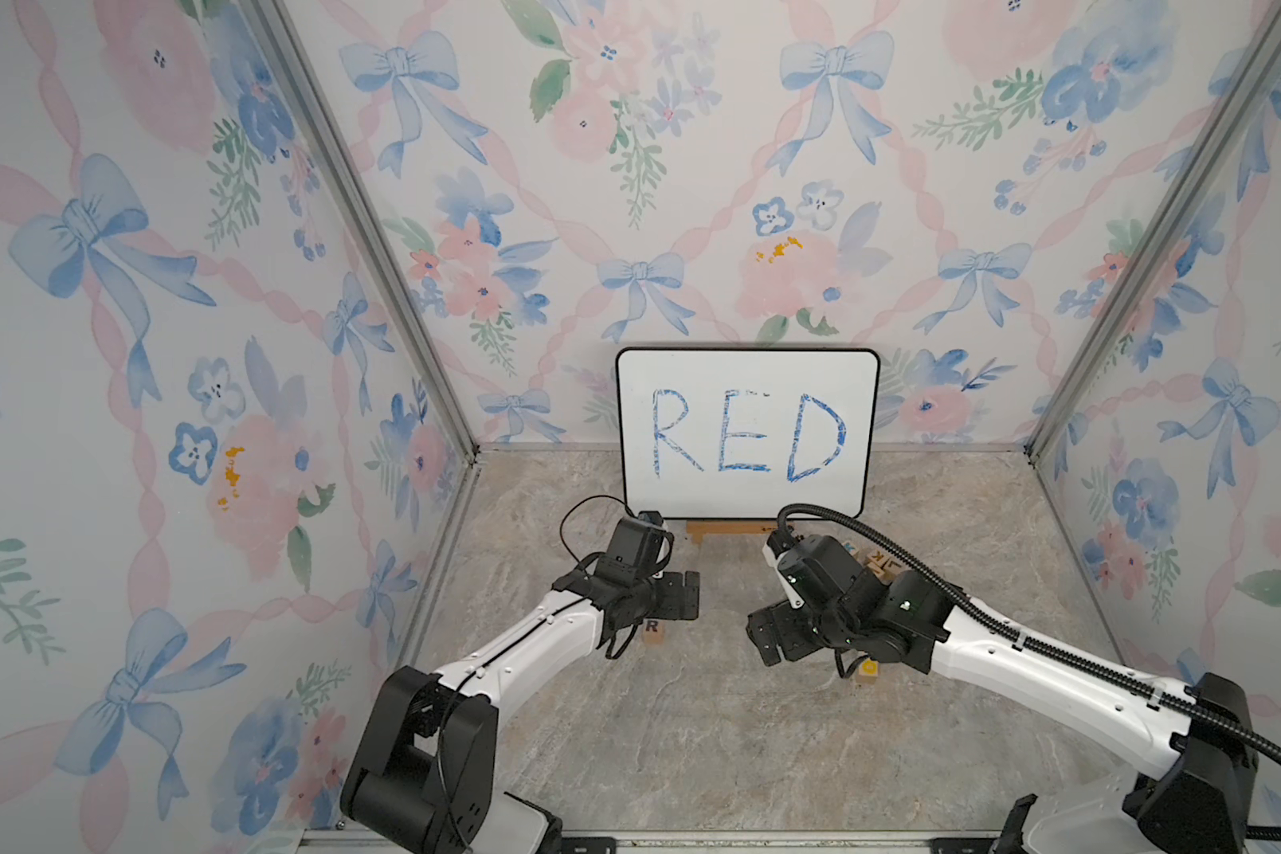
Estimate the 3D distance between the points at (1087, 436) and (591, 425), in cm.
96.2
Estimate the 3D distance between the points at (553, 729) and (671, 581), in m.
0.30
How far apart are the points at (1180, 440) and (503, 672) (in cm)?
98.7
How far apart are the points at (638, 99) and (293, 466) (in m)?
0.66
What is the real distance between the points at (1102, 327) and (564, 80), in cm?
93.1
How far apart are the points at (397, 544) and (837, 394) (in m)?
0.77
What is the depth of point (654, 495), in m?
1.03
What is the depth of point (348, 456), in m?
0.88
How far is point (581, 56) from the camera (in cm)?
75.8
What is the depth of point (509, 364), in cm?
112.0
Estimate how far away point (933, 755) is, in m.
0.85
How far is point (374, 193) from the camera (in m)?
0.88
